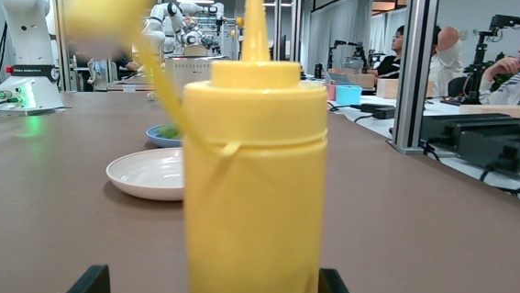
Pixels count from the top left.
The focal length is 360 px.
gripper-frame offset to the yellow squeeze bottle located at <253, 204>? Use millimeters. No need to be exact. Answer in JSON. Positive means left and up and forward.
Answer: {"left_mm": -15, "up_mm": 42, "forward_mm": -30}
